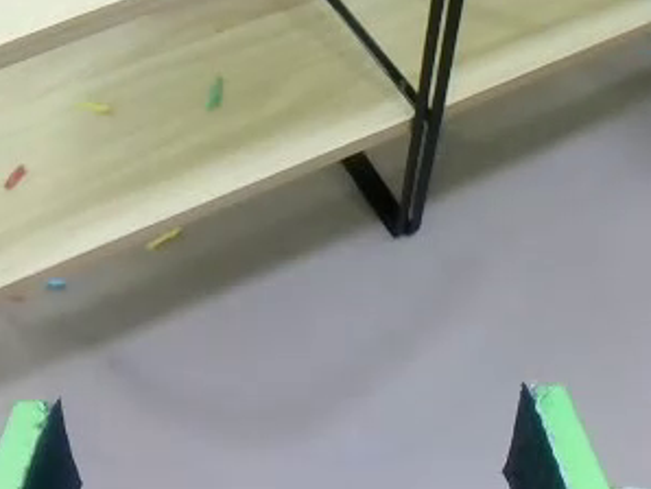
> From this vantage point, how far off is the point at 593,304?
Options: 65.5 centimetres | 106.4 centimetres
65.5 centimetres
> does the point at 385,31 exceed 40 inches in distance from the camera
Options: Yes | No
No
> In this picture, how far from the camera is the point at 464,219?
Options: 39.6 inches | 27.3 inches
27.3 inches
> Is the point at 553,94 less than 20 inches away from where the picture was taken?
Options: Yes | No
No
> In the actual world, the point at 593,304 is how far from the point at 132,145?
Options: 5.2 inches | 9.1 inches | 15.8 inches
15.8 inches
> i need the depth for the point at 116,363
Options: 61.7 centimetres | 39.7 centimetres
61.7 centimetres
